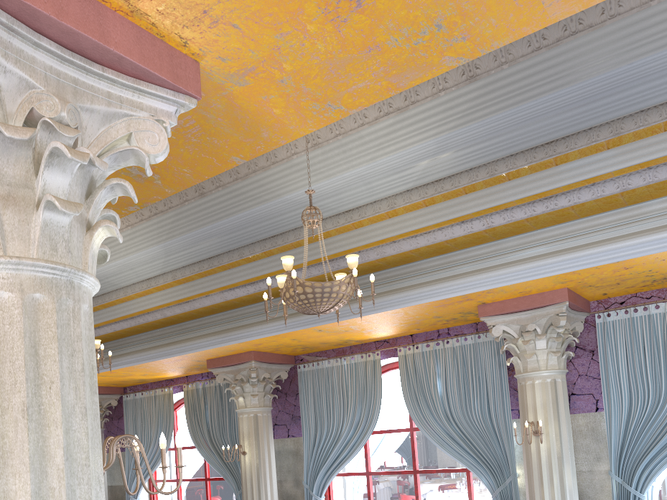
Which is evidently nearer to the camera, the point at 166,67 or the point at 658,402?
the point at 166,67

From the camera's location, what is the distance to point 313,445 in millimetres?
9693

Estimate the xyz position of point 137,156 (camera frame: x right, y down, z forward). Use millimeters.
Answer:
(-757, -348, 2534)

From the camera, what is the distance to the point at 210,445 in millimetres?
10921

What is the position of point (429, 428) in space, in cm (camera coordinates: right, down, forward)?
(140, 253, 859)

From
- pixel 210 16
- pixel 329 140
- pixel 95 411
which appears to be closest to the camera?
pixel 95 411

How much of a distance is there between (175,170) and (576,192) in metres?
4.03

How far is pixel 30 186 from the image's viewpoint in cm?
220

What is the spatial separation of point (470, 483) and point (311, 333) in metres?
3.26

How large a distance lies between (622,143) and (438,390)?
4199 millimetres

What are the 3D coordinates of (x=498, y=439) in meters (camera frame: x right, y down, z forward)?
(2.23, 2.49, 7.97)

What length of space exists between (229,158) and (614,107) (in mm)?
3698

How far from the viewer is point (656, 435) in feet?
22.8

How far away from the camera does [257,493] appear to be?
9.30m

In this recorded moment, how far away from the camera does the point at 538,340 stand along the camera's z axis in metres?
7.29

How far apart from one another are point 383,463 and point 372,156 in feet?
17.3

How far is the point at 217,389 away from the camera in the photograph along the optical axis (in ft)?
36.7

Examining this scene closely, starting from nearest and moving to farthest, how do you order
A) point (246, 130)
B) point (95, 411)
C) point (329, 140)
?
point (95, 411), point (246, 130), point (329, 140)

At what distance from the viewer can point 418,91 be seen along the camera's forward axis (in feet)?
20.1

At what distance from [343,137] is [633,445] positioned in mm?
4887

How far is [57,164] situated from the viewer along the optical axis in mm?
2225

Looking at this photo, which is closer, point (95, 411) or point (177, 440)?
point (95, 411)

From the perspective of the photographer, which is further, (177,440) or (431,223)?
(431,223)
